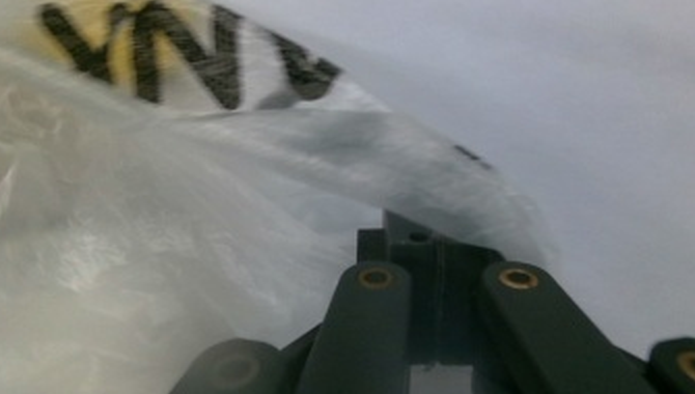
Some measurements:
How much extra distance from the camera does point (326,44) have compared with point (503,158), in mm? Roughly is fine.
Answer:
Point (326,44) is 28 millimeters farther back.
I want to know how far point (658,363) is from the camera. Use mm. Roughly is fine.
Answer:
Its depth is about 53 millimeters.
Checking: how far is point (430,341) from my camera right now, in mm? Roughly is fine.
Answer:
Roughly 79 millimeters from the viewpoint.
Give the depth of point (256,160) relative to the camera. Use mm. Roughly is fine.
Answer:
Estimated at 140 millimeters.
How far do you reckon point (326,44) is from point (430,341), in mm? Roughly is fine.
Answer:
About 116 millimeters.
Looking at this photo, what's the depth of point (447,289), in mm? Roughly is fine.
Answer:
It's roughly 79 millimeters from the lens.
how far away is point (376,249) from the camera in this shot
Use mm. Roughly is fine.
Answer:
86 millimeters, roughly.
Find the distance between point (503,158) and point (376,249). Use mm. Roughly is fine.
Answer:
66 millimeters or so.
